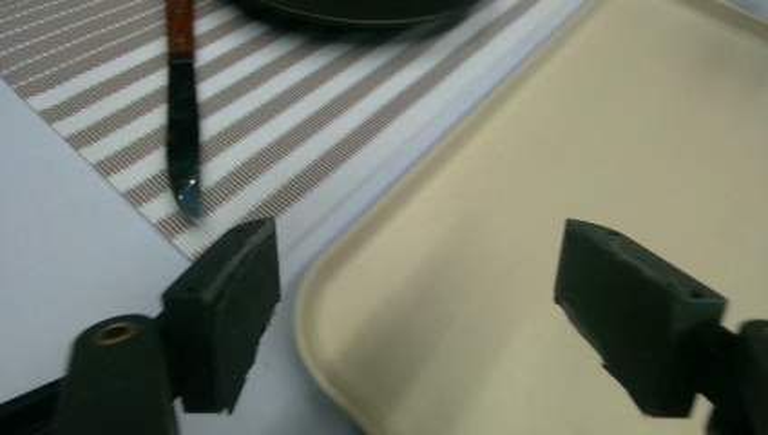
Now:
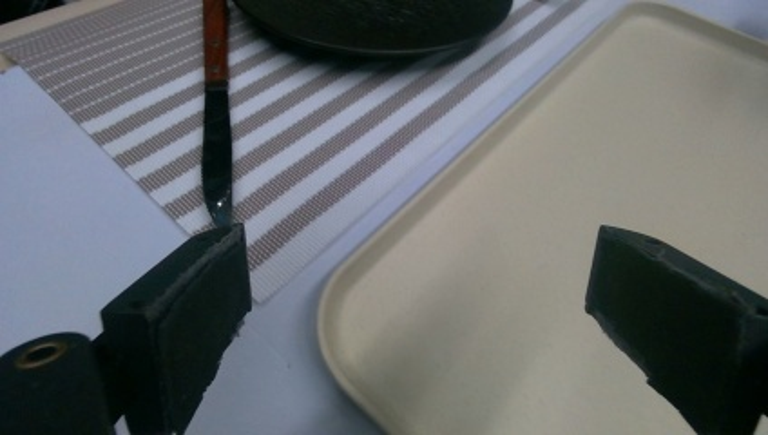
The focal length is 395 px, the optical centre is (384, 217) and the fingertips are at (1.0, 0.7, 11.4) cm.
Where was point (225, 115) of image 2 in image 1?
[191, 90]
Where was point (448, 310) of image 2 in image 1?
[431, 300]
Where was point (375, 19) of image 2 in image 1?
out of view
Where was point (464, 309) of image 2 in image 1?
[447, 298]
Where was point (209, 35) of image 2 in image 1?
[172, 1]
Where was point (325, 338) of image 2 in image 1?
[303, 334]
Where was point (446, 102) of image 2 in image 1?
[431, 77]
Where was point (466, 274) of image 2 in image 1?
[450, 262]
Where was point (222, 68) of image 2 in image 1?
[187, 38]
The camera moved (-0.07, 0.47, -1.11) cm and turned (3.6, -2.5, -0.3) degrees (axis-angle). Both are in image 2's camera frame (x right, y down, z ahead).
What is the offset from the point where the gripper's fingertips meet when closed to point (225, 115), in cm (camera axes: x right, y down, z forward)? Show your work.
Match in image 1: (191, 90)
Lens distortion: small
Corrected for the turn = (191, 90) rotated by (-3.6, 2.5, 0.3) degrees = (216, 118)
Shift in x = 216 - 225 = -9 px, too small to triangulate
Depth by eye ≈ 21.4 cm
Right of the camera = (x - centre x) · depth / focal length = (225 - 384) · 21.4 / 395 = -8.6 cm
Down from the camera = (y - centre y) · depth / focal length = (115 - 217) · 21.4 / 395 = -5.5 cm
Offset = (right, down, depth) - fingertips = (-8.6, -5.5, 21.4) - (1.0, 0.7, 11.4) = (-9.6, -6.2, 10.0) cm
Would closing now pinch that exact spot? no
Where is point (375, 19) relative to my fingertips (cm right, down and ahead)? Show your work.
Match in image 1: out of view, so can't triangulate
Depth by eye ≈ 27.6 cm
Right of the camera ≈ -0.6 cm
Down from the camera ≈ -14.0 cm
Offset = (right, down, depth) - fingertips = (-0.6, -14.0, 27.6) - (1.0, 0.7, 11.4) = (-1.6, -14.7, 16.2) cm
Would closing now pinch that exact spot? no
